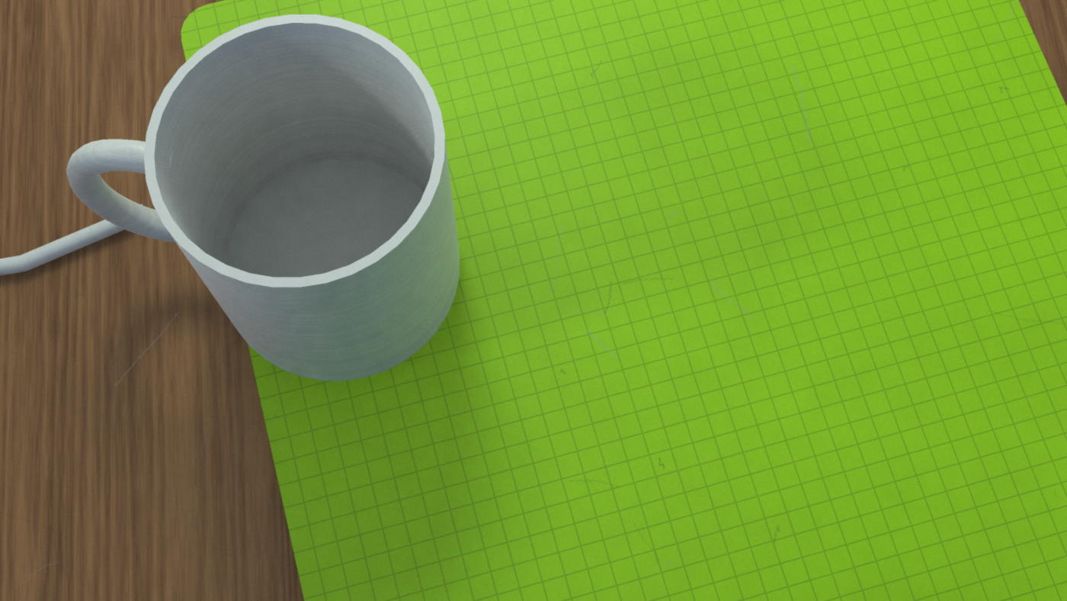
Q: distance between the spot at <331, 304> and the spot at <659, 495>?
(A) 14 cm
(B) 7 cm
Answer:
A
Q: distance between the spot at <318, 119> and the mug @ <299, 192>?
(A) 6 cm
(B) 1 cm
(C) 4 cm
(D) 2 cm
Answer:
C
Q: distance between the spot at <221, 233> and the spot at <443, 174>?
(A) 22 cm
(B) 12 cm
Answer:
B
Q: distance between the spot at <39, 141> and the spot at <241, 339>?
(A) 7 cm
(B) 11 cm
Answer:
B
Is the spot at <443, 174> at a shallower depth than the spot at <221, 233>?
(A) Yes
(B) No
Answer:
A
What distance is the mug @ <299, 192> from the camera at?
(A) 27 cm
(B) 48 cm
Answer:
B
